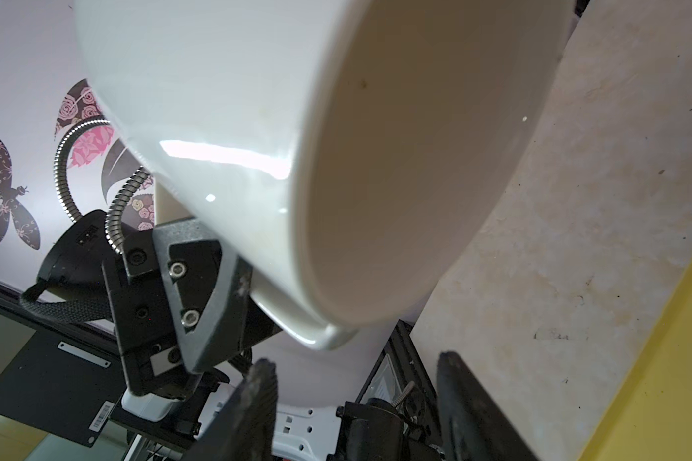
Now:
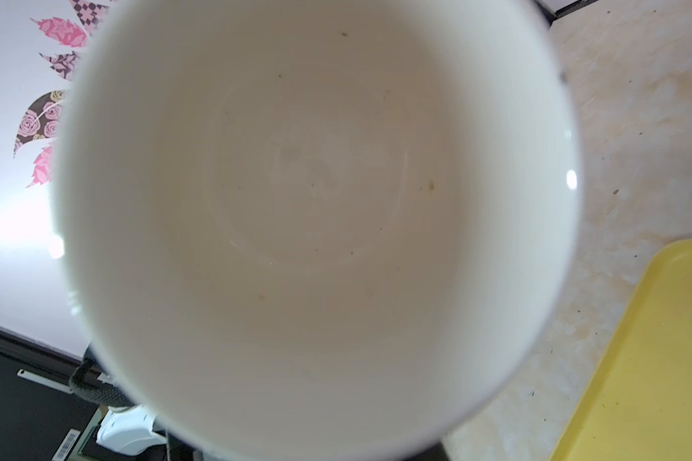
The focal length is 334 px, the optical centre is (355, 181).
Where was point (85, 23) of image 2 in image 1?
hidden
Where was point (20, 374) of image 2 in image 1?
[60, 346]
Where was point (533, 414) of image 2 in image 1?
[567, 401]
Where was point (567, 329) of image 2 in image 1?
[605, 315]
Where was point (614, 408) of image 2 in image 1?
[658, 396]
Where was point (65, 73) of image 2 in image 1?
hidden
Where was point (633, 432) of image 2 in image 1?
[680, 420]
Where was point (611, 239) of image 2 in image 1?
[656, 221]
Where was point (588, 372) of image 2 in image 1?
[628, 358]
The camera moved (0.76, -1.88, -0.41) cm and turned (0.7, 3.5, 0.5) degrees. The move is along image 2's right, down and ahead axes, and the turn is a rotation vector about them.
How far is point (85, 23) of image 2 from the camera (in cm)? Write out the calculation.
Same point in image 1: hidden, so can't triangulate
Depth ≈ 59.2 cm
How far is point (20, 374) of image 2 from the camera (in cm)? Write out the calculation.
Same point in image 1: (60, 346)
Lens distortion: small, but non-square pixels can throw off triangulation
Depth ≈ 68.4 cm
